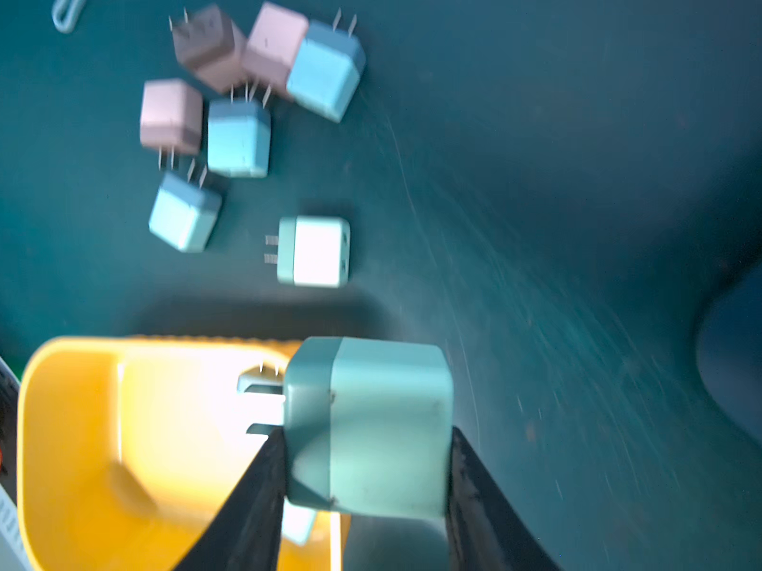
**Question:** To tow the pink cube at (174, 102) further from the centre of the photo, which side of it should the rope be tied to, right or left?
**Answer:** left

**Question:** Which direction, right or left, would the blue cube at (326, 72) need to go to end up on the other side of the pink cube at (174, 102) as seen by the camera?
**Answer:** left

